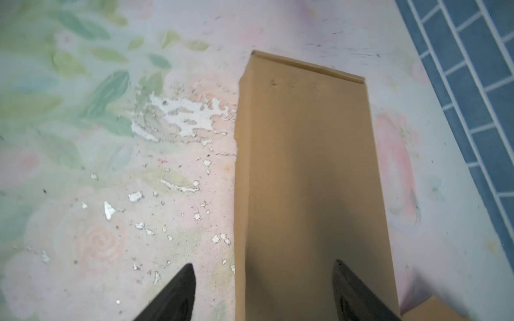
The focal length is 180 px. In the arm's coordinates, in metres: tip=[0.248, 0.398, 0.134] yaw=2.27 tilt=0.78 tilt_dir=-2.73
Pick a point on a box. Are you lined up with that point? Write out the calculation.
Box: at (309, 212)
Going straight down, the gripper lands at: (237, 251)
Gap right in the image ≈ 0.069 m
Gap up in the image ≈ 0.032 m
Image right, in the arm's axes = (cos(yaw), sin(yaw)) = (cos(2.27), sin(2.27)) = (-0.644, 0.765)
Image up, in the arm's axes = (-sin(yaw), cos(yaw)) = (-0.765, -0.644)
Move = gap right * image right + gap up * image up = 0.069 * (-0.644, 0.765) + 0.032 * (-0.765, -0.644) = (-0.069, 0.032) m
Target = tip + move = (0.248, 0.398) + (-0.069, 0.032) = (0.179, 0.430) m
Distance to move = sqrt((-0.069)^2 + 0.032^2) = 0.076 m
Lined up (within 0.02 m)? 0.076 >= 0.02, so no
